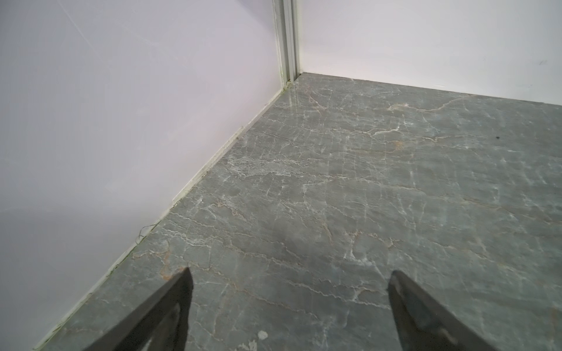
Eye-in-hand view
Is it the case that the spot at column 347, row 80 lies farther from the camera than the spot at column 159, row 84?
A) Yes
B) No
A
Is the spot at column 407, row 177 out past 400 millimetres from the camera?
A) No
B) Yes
A
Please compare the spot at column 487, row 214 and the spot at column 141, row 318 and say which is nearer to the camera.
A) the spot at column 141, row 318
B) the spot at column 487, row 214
A
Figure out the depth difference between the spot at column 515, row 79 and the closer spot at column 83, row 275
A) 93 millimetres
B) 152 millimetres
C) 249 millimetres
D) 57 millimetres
A
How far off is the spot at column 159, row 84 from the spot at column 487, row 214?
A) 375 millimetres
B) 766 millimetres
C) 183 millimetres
A
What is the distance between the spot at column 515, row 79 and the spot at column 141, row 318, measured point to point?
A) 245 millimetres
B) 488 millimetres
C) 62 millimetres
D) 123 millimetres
B
